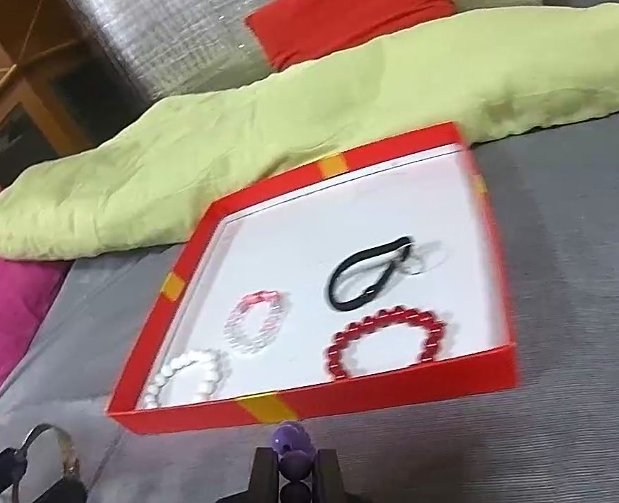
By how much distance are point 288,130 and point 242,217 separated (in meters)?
0.106

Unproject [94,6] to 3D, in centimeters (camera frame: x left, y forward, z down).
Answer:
(51.8, 88.7, -65.8)

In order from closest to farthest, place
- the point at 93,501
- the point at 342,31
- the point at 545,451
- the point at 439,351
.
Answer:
the point at 545,451, the point at 439,351, the point at 93,501, the point at 342,31

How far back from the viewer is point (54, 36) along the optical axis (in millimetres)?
906

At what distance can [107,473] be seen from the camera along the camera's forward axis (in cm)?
25.6

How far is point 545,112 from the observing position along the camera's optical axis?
0.352m

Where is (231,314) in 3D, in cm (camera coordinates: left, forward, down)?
(5.9, 32.6, 4.7)

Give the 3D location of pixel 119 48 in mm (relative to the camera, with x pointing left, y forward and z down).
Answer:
(465, 957, -546)

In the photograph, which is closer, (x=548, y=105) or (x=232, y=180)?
(x=548, y=105)

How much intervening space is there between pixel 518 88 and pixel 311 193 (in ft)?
0.735

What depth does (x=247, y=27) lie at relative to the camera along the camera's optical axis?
0.916 metres

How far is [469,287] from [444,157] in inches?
6.95

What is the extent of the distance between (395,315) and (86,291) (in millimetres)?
471

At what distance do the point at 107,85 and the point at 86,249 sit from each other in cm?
73.2

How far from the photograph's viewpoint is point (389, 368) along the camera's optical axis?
0.721ft

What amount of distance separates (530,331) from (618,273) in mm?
71

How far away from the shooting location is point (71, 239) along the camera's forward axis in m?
0.496

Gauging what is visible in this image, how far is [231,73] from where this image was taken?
99.7 cm

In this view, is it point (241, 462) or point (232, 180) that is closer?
point (241, 462)

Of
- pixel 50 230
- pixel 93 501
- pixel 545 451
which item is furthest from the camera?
pixel 50 230

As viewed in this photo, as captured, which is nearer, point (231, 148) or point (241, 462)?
point (241, 462)

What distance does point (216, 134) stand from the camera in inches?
18.49

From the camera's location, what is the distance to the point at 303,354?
25.9 cm
